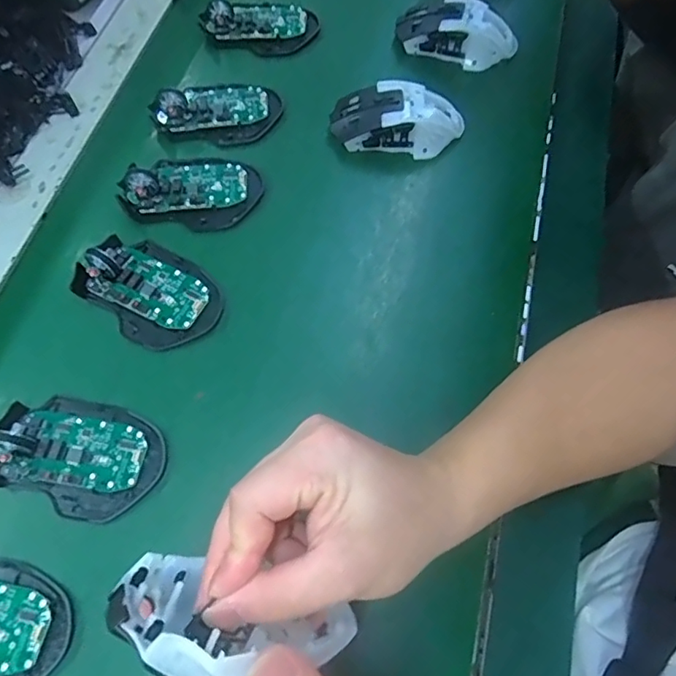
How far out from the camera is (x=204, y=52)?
1.721 ft

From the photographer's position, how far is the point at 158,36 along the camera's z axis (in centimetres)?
53.7

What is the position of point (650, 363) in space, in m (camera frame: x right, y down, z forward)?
(0.177, 0.014, 0.303)

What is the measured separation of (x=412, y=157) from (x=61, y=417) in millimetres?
351

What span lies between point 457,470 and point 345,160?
0.307 metres

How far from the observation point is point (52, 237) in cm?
44.0

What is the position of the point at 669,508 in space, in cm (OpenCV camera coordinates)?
(27.0, 13.8, 43.5)

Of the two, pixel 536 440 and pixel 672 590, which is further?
pixel 672 590

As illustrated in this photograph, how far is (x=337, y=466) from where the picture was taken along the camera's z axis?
23.9 cm

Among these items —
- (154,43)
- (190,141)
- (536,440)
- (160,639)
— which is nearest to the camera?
(160,639)

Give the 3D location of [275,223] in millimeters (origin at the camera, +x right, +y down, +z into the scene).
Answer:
(-52, -96, 448)

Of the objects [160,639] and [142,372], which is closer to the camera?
[160,639]

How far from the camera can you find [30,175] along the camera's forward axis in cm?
46.7

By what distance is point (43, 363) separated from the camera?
39.4 centimetres

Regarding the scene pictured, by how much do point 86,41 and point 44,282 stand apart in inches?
10.83

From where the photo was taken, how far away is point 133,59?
1.723 ft

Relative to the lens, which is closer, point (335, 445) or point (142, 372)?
point (335, 445)

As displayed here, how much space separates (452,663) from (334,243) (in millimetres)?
316

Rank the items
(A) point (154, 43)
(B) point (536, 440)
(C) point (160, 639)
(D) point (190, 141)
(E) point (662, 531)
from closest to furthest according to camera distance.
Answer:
(C) point (160, 639) < (B) point (536, 440) < (E) point (662, 531) < (D) point (190, 141) < (A) point (154, 43)

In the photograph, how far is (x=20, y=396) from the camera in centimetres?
38.0

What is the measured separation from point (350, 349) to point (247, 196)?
0.528 feet

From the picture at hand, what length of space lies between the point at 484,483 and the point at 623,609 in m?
0.212

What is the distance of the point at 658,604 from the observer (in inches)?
14.81
